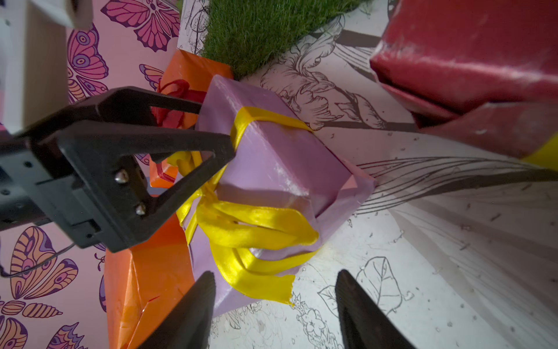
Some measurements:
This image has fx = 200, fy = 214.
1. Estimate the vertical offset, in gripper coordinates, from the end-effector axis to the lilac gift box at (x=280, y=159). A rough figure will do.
5 cm up
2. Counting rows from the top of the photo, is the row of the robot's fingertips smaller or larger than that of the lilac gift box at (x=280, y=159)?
Larger
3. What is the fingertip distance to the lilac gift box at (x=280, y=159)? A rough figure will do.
About 6 cm
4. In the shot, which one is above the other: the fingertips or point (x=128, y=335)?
The fingertips
